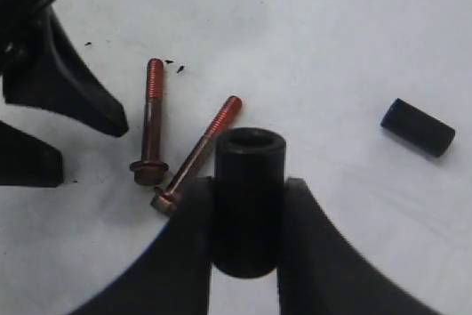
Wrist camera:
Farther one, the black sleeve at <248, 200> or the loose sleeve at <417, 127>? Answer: The loose sleeve
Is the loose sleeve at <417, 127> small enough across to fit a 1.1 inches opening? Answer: Yes
